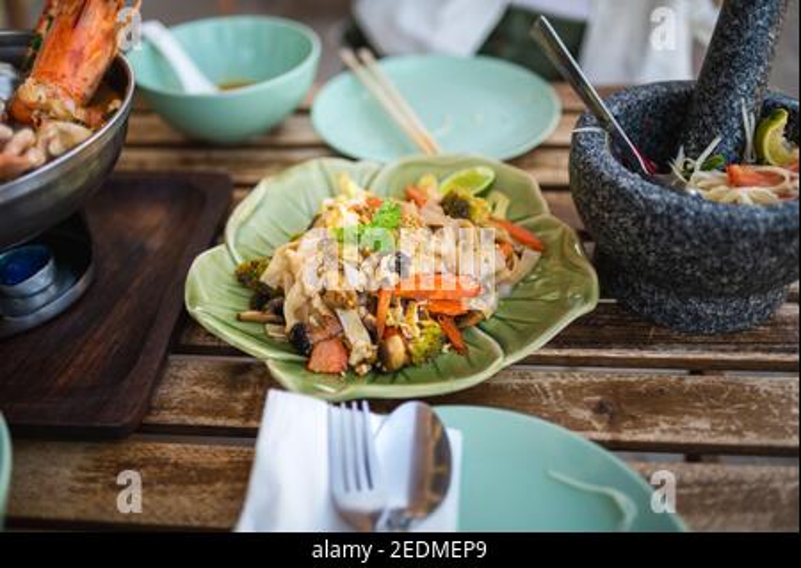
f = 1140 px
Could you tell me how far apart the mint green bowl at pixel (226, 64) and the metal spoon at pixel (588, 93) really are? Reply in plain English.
It's about 42.7 centimetres.

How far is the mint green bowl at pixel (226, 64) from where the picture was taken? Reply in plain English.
102.1 centimetres or so.

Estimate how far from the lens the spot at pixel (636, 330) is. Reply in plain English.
Maybe 71.9 centimetres.

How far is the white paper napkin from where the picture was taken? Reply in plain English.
It's about 61.2 centimetres away.

